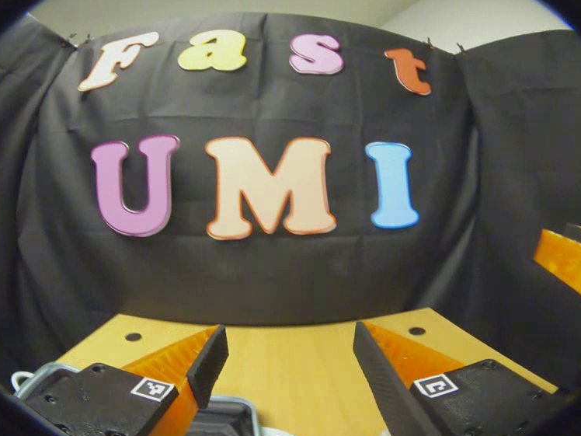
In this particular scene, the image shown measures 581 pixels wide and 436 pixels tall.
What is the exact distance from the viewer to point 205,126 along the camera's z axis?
591 mm

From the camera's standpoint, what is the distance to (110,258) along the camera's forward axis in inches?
22.98

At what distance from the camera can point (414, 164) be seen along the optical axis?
69.4 centimetres

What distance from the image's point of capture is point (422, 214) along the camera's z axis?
69.9cm

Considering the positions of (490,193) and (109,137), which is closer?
(109,137)

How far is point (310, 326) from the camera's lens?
65.3cm

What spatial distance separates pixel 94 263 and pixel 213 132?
578 millimetres

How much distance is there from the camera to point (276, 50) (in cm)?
61.4

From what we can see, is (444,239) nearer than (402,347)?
No

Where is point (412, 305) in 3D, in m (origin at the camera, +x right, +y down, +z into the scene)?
(0.415, 0.336, 0.720)

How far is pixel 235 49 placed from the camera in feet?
1.972

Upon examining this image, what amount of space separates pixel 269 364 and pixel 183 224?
17.49 inches

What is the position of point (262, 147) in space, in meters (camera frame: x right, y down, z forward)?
(-0.073, -0.208, 0.617)

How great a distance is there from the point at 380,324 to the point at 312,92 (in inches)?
30.71

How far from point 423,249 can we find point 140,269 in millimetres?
859

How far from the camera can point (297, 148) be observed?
0.619 metres

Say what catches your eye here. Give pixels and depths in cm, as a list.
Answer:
- table [290,372]: 44.2 cm

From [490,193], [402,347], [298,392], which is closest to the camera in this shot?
[402,347]
